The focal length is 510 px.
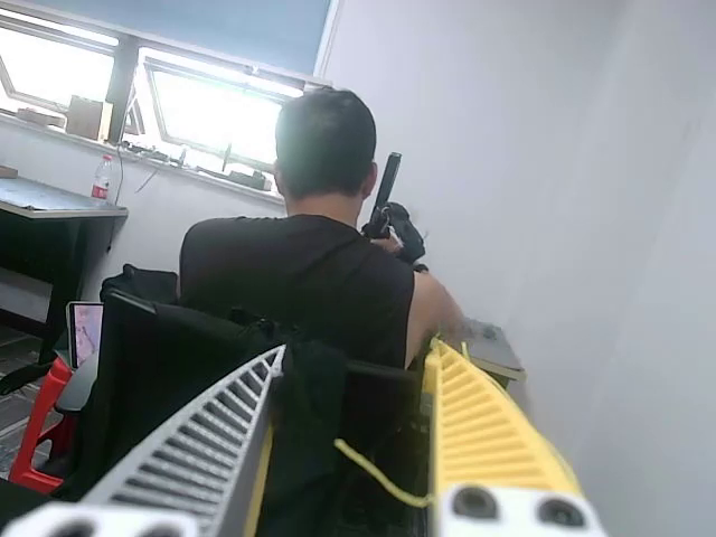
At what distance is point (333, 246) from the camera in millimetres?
768

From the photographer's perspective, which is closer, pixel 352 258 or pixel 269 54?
pixel 352 258

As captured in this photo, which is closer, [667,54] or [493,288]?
[667,54]

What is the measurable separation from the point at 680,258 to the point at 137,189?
2.408 meters

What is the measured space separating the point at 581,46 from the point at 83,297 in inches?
107.20

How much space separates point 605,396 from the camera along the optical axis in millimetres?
1571

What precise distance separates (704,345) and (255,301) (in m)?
1.110

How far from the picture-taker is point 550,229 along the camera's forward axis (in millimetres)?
2108

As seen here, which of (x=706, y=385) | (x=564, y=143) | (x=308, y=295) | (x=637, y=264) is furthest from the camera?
(x=564, y=143)

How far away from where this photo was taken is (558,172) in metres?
2.159

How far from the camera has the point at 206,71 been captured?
2.532m

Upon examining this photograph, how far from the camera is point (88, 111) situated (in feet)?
8.508

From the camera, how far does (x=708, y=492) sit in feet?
3.424

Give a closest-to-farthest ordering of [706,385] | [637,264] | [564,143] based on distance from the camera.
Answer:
[706,385]
[637,264]
[564,143]

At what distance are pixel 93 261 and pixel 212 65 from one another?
3.967ft

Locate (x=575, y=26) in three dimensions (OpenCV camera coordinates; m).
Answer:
(0.961, -0.990, 2.130)

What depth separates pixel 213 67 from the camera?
2522mm

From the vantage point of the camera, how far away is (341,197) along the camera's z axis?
2.859 ft

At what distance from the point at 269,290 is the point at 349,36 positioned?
195.8cm

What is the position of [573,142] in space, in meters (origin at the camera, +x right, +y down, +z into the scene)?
(0.959, -0.507, 2.147)

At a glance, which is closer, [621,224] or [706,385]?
[706,385]

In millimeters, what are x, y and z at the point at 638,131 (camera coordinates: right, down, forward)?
(1031, -464, 1796)

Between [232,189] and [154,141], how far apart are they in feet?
1.622
